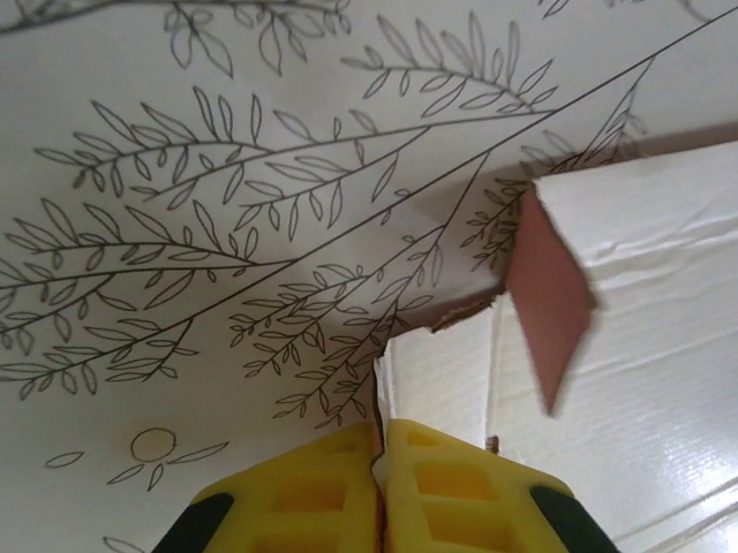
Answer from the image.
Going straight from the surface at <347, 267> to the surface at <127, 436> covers 2 inches.
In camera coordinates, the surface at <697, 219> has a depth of 4 inches.
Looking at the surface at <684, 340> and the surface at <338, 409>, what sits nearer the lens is the surface at <338, 409>.
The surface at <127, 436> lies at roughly 3 inches from the camera.
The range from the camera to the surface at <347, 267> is 3 inches.
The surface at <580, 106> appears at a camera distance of 3 inches.
